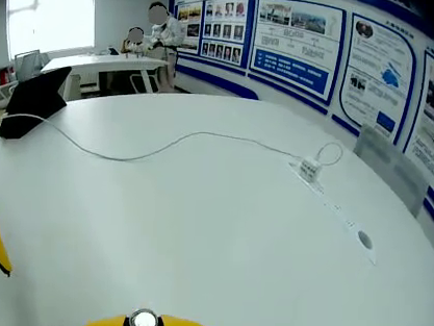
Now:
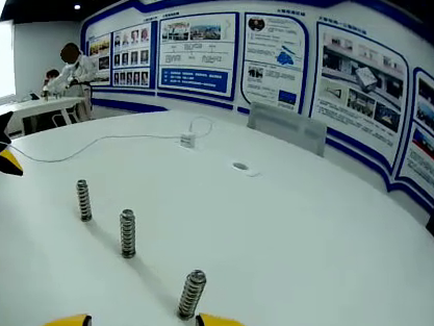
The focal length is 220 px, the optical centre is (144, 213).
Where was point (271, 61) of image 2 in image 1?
[375, 76]
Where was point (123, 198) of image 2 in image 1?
[216, 304]
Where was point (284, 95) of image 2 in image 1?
[383, 118]
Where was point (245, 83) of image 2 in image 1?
[344, 91]
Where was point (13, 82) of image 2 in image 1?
[91, 34]
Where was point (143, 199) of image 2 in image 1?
[248, 313]
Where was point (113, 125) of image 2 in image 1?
[206, 109]
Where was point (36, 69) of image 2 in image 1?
[119, 24]
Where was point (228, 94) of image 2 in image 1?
[325, 97]
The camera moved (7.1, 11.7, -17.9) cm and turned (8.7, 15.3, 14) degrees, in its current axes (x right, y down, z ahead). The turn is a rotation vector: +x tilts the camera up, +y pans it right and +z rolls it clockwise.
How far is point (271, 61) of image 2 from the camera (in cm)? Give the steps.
Same point in image 1: (375, 76)
Lens distortion: too large to triangulate
Estimated depth: about 144.9 cm
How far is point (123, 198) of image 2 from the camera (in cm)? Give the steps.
Same point in image 1: (216, 304)
Lens distortion: too large to triangulate
Estimated depth: about 35.0 cm
